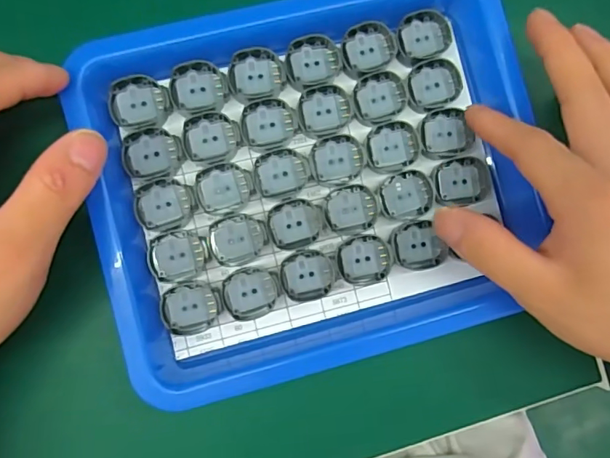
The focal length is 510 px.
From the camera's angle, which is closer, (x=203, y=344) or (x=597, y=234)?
(x=597, y=234)

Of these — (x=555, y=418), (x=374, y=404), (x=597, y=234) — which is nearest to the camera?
(x=597, y=234)

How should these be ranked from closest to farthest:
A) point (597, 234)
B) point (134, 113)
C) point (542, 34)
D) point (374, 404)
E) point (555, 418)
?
point (597, 234)
point (542, 34)
point (134, 113)
point (374, 404)
point (555, 418)

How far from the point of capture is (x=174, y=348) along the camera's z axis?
0.834ft

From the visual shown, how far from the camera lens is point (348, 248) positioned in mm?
255

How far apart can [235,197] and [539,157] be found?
14.1 cm

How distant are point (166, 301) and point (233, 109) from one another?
3.92 inches

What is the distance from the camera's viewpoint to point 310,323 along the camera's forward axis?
26.0 centimetres

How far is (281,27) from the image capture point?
0.258 m

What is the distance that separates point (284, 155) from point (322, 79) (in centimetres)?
4.4

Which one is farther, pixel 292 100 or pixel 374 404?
pixel 374 404

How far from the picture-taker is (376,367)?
0.921 ft

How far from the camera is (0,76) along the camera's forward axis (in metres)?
0.197

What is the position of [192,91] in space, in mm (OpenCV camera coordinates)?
(-56, -69, 252)

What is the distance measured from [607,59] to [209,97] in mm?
188

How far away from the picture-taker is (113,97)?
0.248m

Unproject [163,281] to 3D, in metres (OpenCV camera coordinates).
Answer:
(-0.069, 0.026, 0.250)

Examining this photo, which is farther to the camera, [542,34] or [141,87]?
[141,87]

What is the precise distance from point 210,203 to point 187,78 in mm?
63

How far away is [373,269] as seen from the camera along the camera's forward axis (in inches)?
10.05

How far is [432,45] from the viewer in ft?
0.851

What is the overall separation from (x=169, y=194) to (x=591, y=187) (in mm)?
188

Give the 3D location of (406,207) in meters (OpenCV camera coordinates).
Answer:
(0.052, -0.011, 0.258)
